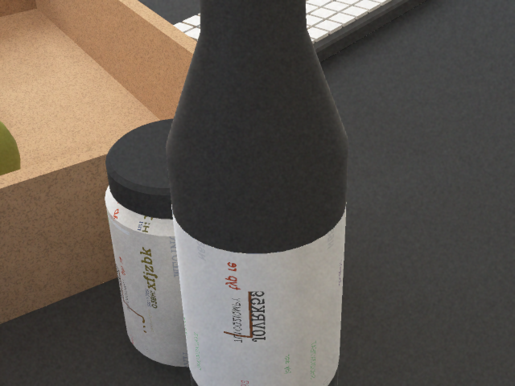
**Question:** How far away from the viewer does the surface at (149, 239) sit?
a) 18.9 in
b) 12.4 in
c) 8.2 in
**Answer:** b

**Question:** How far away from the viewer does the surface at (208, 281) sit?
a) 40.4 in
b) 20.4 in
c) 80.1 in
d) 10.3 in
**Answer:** d

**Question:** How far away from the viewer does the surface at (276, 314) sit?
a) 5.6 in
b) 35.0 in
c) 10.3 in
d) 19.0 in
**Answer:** c

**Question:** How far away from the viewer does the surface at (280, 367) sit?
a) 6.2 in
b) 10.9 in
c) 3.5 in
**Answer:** b

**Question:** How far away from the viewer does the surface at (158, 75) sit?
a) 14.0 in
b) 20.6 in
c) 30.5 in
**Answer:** b

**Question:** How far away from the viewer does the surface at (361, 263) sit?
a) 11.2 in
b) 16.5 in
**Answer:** b

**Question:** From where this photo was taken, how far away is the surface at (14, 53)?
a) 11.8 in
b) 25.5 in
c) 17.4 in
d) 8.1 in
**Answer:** b

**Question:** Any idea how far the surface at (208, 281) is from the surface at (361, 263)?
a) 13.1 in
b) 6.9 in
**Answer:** b

